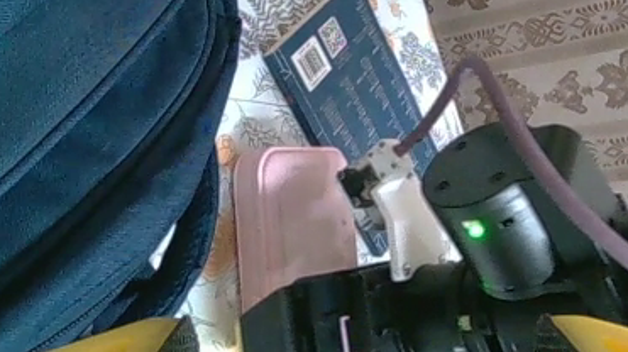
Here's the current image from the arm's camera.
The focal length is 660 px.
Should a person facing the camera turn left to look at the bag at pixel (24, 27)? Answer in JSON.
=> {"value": "no"}
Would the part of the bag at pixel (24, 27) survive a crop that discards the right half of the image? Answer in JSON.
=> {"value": "yes"}
